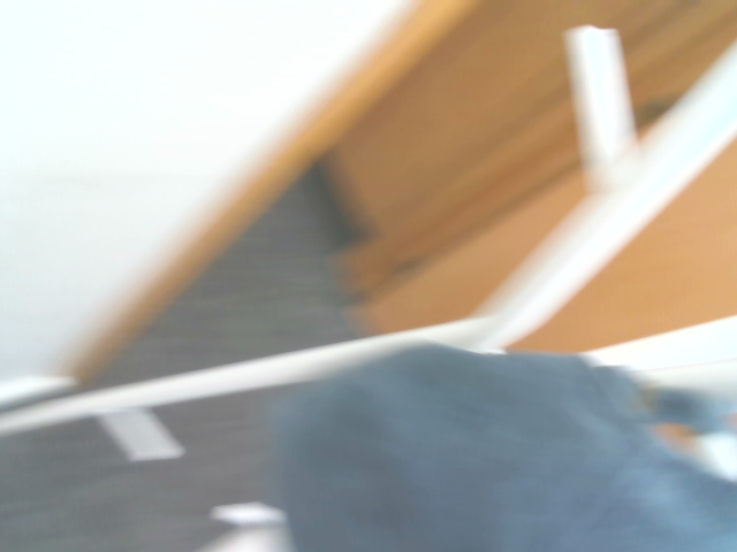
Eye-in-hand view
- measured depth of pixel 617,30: 4.1 ft
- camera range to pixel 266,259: 4.3 ft
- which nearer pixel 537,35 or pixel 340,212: Pixel 537,35
